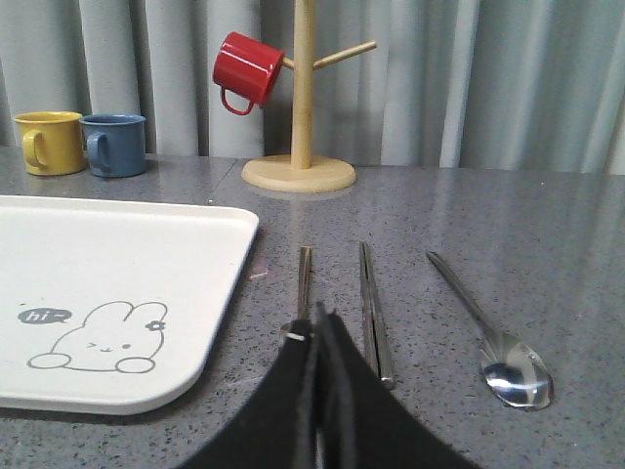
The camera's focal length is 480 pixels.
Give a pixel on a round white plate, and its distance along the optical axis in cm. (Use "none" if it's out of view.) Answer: none
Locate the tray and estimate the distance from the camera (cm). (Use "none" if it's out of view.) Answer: <117, 255>, 38.6 cm
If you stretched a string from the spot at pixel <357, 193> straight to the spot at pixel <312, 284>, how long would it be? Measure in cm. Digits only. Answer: 24.1
